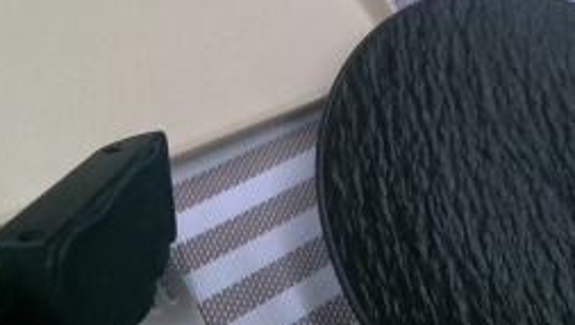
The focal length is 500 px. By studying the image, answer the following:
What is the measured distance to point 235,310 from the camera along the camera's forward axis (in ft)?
0.604

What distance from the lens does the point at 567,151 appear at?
212 mm

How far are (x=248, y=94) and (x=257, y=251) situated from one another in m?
0.069

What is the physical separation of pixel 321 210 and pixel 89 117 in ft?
0.339

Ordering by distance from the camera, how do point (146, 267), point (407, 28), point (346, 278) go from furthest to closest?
point (407, 28)
point (346, 278)
point (146, 267)

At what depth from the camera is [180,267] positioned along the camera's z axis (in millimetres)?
189

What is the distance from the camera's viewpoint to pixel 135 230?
3.27 inches

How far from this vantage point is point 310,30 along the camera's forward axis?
23.6 cm

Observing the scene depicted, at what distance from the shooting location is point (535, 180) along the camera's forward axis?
0.205 metres

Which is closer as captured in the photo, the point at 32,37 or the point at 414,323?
the point at 414,323

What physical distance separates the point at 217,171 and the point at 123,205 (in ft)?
0.416

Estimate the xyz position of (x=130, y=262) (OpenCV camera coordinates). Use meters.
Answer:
(-0.024, 0.015, 0.082)

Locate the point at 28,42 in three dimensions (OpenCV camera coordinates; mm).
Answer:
(-110, -52, 220)

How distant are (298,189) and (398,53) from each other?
0.244 ft

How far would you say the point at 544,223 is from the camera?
0.197 metres

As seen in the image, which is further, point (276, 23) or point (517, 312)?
point (276, 23)

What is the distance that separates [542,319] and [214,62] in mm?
170

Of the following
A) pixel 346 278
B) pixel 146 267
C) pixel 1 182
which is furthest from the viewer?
pixel 1 182

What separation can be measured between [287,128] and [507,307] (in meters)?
0.113

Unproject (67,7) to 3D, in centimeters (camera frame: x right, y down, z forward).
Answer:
(-9.9, -7.0, 22.9)

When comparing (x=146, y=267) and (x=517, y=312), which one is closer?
(x=146, y=267)

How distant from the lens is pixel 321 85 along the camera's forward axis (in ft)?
0.734

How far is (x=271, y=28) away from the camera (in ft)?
0.772
